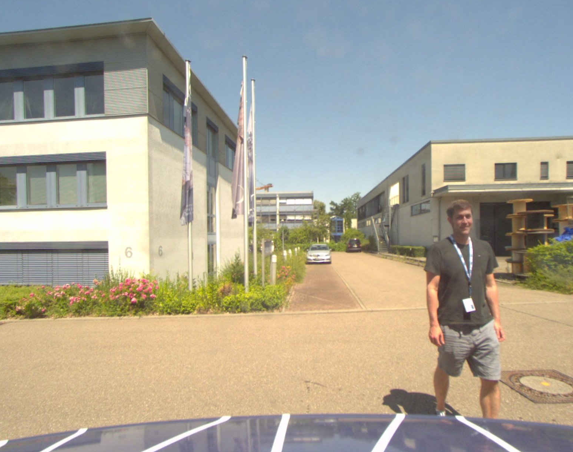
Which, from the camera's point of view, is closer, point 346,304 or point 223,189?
point 346,304

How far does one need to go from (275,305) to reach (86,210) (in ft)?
27.7

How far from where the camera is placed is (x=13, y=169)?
1282cm

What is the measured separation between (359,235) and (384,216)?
15.2m

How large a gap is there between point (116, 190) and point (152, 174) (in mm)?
1386

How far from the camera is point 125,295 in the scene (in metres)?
8.11

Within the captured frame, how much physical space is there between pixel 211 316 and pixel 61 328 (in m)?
3.41

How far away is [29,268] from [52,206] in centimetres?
251

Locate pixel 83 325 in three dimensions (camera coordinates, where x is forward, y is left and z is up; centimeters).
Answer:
(781, 478, -236)

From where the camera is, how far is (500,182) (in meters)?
26.2

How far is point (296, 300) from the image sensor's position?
32.1 feet

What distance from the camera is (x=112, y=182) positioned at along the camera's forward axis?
1210 centimetres

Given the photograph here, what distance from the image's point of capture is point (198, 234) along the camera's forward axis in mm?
16433

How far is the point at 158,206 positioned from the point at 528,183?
2376 centimetres

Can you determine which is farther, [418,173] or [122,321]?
[418,173]

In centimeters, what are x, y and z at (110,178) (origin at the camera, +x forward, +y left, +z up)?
(1213, 625, 165)

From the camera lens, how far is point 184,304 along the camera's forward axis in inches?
330

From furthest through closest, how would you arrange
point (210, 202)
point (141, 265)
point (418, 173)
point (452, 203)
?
1. point (418, 173)
2. point (452, 203)
3. point (210, 202)
4. point (141, 265)

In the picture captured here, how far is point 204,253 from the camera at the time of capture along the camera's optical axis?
17.1m

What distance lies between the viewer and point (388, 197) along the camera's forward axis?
42100 mm

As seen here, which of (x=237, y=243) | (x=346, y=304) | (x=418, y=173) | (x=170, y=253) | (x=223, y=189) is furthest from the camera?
(x=418, y=173)

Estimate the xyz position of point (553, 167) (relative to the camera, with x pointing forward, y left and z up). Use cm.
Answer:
(2589, -2017, 438)

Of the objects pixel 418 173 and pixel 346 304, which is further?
pixel 418 173
